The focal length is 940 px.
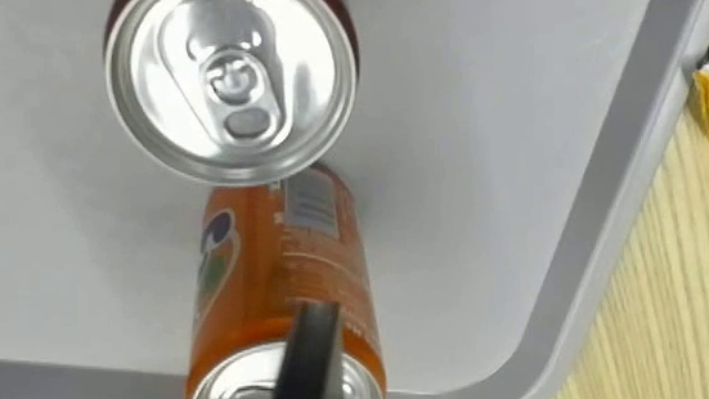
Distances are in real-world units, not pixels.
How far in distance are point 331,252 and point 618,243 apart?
4.98 inches

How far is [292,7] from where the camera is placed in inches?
7.93

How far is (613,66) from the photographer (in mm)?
331

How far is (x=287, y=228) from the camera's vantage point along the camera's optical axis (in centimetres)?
29.6

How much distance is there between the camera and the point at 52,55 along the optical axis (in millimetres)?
312

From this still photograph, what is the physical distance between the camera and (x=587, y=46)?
1.069 ft

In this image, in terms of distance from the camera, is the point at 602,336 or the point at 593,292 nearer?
the point at 593,292

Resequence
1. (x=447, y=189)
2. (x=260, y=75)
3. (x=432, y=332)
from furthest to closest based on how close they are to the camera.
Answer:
(x=432, y=332) → (x=447, y=189) → (x=260, y=75)

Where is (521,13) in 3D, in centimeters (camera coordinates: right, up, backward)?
(5.7, 6.3, -31.8)

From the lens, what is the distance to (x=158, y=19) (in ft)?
0.653

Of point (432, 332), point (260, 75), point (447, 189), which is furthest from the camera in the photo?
point (432, 332)

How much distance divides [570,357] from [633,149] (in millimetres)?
98

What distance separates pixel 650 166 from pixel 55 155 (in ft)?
0.690

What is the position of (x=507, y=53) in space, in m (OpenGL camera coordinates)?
(0.053, 0.051, -0.324)

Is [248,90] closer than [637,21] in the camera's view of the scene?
Yes

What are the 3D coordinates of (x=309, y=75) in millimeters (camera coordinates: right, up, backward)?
(-10, 27, -210)

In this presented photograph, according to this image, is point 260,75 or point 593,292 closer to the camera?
point 260,75

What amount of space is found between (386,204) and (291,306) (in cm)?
10.0

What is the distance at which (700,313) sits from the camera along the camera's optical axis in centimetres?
40.0

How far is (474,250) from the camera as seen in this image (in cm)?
36.8

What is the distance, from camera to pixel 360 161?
342 millimetres

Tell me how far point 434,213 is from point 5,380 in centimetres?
17.8
